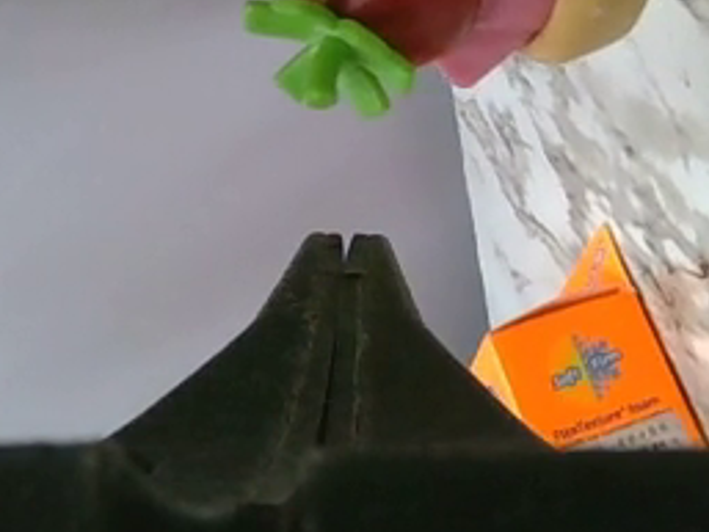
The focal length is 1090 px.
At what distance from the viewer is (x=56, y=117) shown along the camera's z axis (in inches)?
15.98

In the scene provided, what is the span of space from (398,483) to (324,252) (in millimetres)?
100

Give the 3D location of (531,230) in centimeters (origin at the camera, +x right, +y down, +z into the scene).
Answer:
(5.9, -1.2, 36.2)

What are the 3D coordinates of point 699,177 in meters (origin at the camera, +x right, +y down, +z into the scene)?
(0.074, -0.019, 0.230)

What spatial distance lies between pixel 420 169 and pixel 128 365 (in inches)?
5.79

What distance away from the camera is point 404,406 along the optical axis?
0.289 ft

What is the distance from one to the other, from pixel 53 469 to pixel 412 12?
12.4cm

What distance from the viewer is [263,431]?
0.08 meters

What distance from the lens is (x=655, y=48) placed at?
230 millimetres

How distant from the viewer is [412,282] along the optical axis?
1.556ft

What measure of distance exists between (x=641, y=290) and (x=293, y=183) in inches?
7.56

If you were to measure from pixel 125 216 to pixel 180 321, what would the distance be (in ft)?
0.18

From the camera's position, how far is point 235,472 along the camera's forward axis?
74mm

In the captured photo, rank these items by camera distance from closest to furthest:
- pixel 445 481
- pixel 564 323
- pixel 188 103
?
pixel 445 481 → pixel 564 323 → pixel 188 103

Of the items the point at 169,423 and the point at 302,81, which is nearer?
the point at 169,423

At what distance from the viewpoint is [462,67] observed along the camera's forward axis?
0.561 ft

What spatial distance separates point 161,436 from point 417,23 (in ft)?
0.29

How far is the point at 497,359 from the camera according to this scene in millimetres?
279

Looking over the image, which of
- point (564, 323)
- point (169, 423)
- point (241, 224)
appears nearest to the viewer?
point (169, 423)

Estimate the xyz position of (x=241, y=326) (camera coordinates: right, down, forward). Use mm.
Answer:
(-48, 25, 469)

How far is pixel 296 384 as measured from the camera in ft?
0.31

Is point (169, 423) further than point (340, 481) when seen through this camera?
Yes
